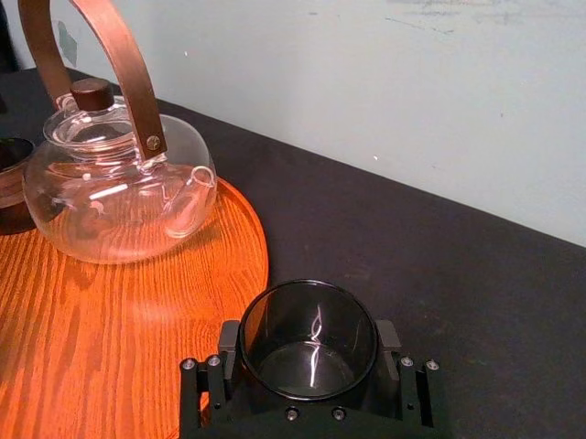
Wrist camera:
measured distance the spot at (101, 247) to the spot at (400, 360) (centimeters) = 22
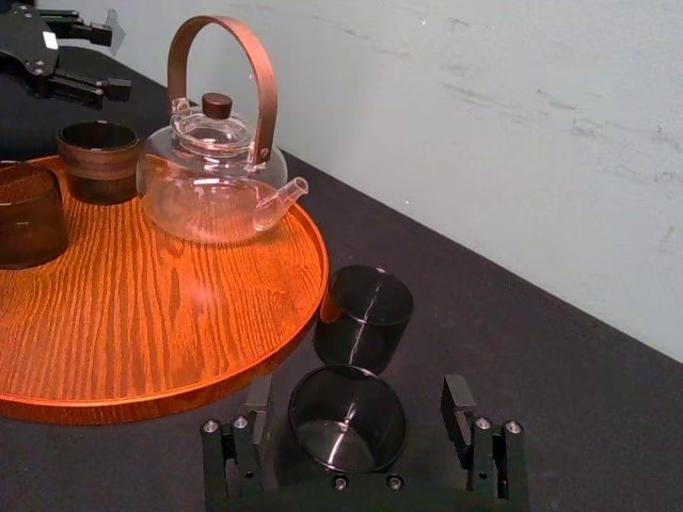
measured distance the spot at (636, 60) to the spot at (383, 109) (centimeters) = 25
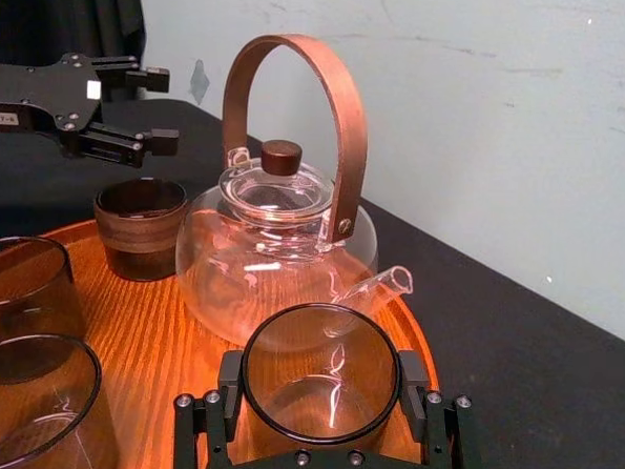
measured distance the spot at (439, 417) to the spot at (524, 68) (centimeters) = 30
